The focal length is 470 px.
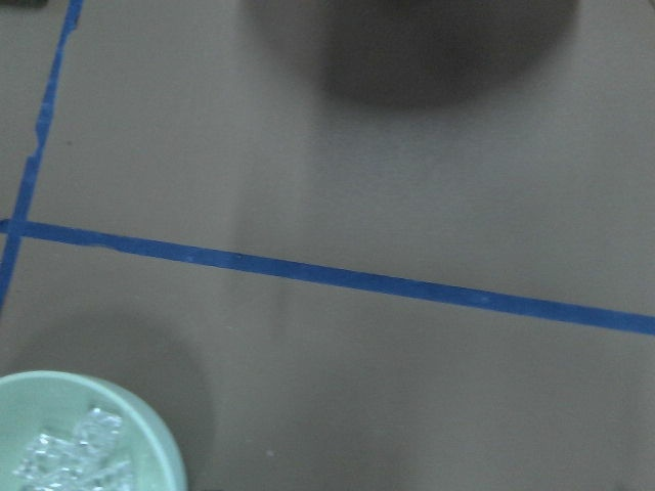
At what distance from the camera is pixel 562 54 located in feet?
0.909

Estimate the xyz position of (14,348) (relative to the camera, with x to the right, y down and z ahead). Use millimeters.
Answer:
(-186, 62, 280)

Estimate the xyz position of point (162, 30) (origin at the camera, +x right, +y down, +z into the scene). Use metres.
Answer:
(-0.105, -0.135, 0.299)

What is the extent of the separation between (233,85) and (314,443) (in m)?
0.215

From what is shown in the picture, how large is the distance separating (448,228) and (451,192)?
0.069ft

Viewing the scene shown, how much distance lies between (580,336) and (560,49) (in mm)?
166

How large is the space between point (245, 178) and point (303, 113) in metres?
0.053

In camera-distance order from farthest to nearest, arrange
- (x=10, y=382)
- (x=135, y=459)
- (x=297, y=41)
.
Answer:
(x=297, y=41)
(x=135, y=459)
(x=10, y=382)

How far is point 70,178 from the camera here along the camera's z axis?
11.45 inches

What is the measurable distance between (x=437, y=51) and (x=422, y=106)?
0.036m

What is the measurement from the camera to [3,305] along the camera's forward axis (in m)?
0.284

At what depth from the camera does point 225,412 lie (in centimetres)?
26.6

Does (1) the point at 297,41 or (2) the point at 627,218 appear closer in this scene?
(2) the point at 627,218

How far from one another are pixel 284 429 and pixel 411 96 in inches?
8.08

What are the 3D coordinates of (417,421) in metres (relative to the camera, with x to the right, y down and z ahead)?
(0.048, 0.097, 0.258)

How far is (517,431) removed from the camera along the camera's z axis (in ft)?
0.832

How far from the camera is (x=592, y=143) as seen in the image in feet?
0.884

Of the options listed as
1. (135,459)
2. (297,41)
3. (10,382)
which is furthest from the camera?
(297,41)

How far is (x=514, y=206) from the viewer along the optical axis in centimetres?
26.8

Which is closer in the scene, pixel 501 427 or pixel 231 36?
pixel 501 427

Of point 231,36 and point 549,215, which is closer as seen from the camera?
point 549,215

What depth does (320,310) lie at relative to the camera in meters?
0.269

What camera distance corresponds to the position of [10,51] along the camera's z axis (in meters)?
0.306
